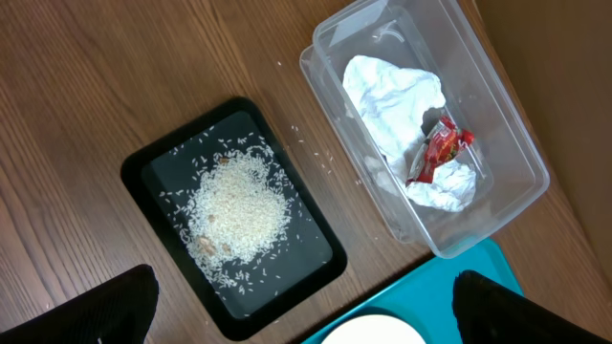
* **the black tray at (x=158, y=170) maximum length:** 29 cm
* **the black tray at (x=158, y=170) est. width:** 20 cm
